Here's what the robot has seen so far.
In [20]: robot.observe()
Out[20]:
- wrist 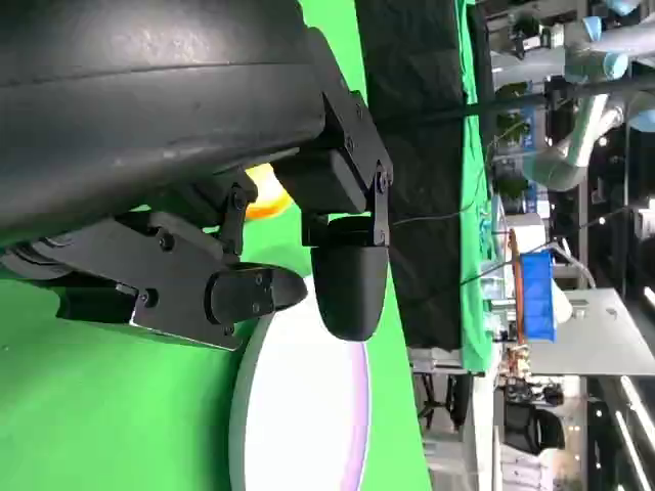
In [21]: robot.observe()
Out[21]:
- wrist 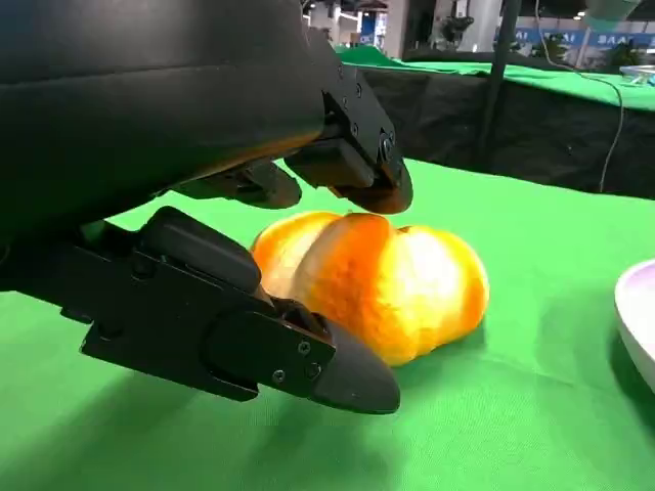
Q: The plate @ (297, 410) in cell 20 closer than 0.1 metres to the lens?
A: No
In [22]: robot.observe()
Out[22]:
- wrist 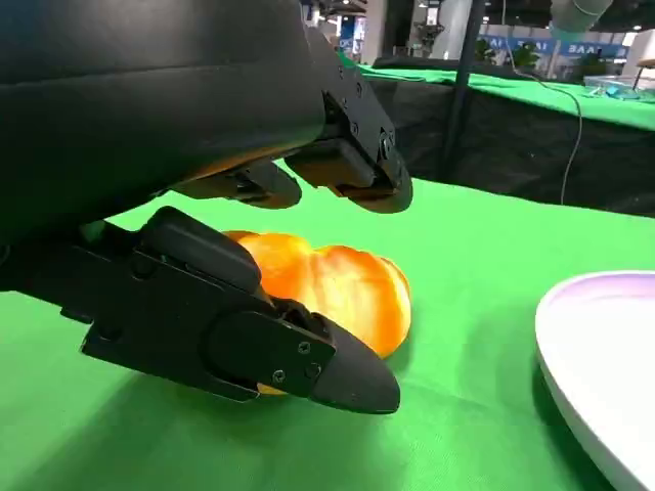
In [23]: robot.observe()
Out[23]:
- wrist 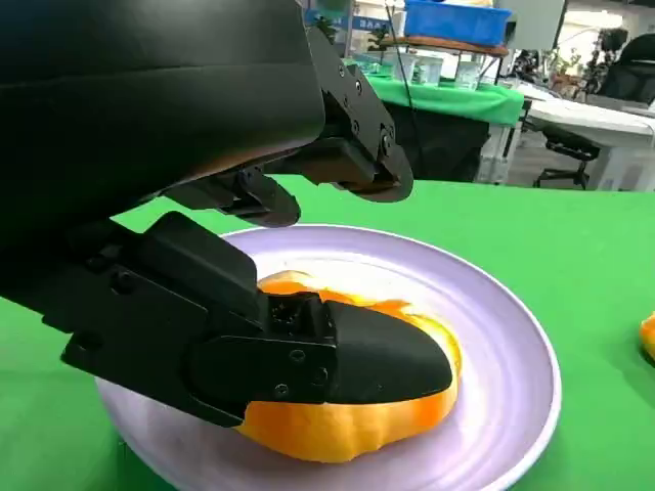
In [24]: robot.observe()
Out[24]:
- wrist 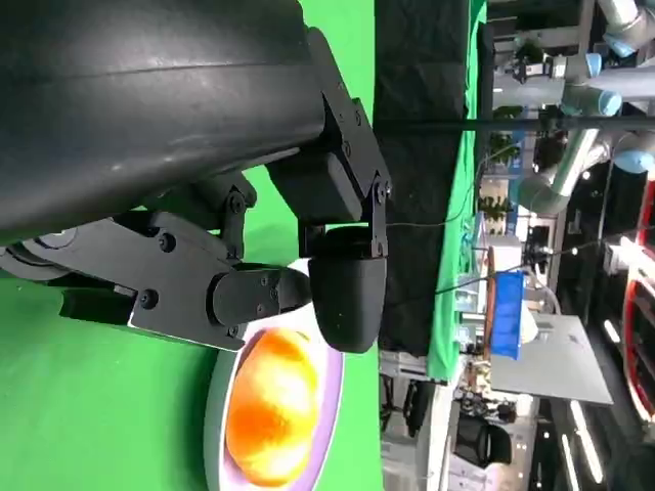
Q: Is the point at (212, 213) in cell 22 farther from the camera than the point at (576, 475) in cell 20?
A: No
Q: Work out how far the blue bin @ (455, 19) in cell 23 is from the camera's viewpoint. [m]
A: About 0.899 metres
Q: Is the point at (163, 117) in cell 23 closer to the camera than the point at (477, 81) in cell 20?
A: Yes
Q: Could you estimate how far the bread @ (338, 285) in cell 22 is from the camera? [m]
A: About 0.141 metres
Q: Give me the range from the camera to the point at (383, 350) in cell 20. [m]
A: About 0.513 metres
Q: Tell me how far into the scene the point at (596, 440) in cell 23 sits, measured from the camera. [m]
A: About 0.162 metres
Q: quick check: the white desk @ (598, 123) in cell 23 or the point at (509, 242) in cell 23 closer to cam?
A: The point at (509, 242) in cell 23
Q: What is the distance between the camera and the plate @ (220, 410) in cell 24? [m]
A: About 0.208 metres
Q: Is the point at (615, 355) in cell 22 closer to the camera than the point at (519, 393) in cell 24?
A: Yes
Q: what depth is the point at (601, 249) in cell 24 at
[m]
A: About 5.270 metres
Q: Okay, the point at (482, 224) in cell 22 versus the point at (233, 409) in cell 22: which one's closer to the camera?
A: The point at (233, 409) in cell 22
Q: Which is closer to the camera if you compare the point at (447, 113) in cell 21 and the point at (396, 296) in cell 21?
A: The point at (396, 296) in cell 21
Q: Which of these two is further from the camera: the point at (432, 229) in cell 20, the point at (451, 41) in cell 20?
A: The point at (432, 229) in cell 20
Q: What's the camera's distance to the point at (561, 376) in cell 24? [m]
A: About 1.322 metres
